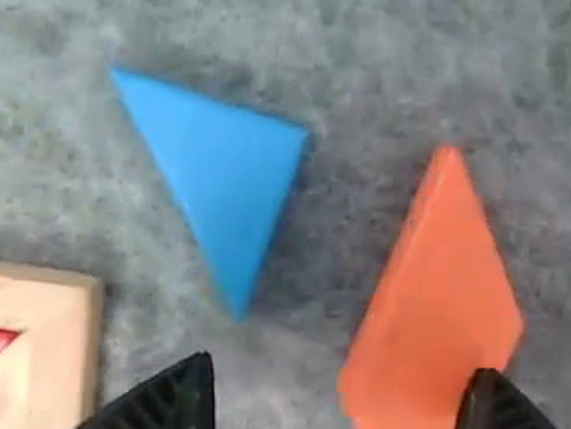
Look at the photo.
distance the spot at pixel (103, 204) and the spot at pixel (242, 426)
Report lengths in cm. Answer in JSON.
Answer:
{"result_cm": 5.0}
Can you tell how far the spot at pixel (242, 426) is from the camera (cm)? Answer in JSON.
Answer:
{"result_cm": 13.3}
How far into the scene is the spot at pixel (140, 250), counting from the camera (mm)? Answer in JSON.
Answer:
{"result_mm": 128}
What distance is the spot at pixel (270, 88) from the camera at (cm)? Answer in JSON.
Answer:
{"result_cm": 12.4}
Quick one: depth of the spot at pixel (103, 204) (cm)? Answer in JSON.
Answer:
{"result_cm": 12.7}
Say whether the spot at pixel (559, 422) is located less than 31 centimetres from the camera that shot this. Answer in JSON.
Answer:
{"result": true}
